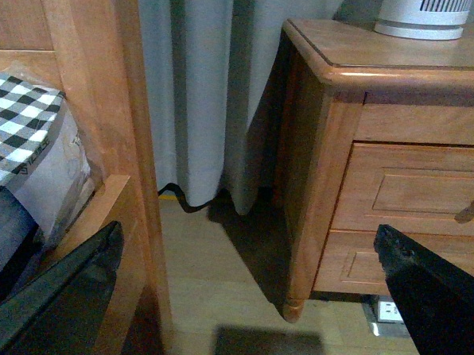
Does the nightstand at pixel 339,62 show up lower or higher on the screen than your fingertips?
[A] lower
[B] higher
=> [B]
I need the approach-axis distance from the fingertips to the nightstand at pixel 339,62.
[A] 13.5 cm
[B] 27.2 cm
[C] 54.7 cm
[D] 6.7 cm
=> [B]
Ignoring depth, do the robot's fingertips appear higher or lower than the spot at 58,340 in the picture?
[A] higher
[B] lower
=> [A]
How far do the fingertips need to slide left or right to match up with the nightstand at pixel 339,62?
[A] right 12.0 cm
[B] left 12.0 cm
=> [A]
